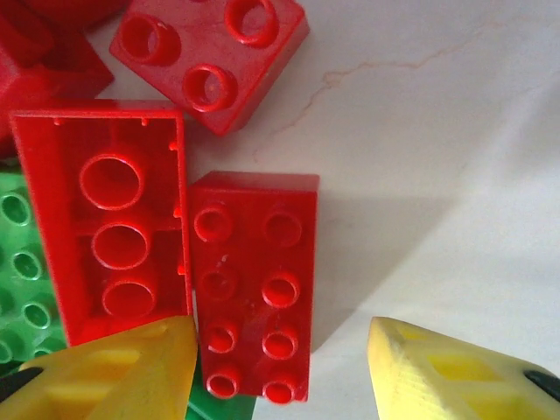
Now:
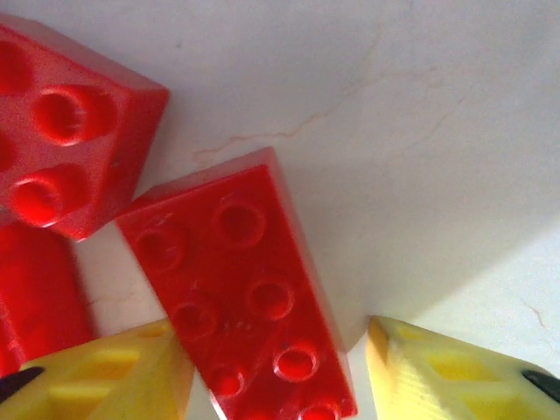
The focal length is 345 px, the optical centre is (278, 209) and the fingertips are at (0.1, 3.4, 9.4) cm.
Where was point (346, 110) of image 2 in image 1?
[472, 49]
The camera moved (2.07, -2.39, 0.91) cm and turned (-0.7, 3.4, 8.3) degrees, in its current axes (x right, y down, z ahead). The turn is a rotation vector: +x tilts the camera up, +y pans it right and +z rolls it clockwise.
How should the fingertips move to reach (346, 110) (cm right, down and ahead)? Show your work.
Same point in image 1: (472, 49)
Lens distortion: small
Corrected for the turn = (472, 49) rotated by (0.7, -3.4, -8.3) degrees = (423, 24)
Shift in y = 24 - 110 = -86 px
Pixels from centre = 24 - 209 = -185 px
Depth = (focal length * move down - pixels from centre * move ahead) / shift = (345 * (-2.39) - (-185) * 0.91) / (-86) = (-824.55 - (-168.35)) / (-86) = -656.2 / (-86) = 7.6 cm
Right of the camera = (x - centre x) * depth / focal length = (346 - 278) * 7.6 / 345 = 1.5 cm
Down from the camera = (y - centre y) * depth / focal length = (110 - 209) * 7.6 / 345 = -2.2 cm
Offset = (right, down, depth) - fingertips = (1.5, -2.2, 7.6) - (0.1, 3.4, 9.4) = (1.4, -5.6, -1.8) cm
Between the fingers? no
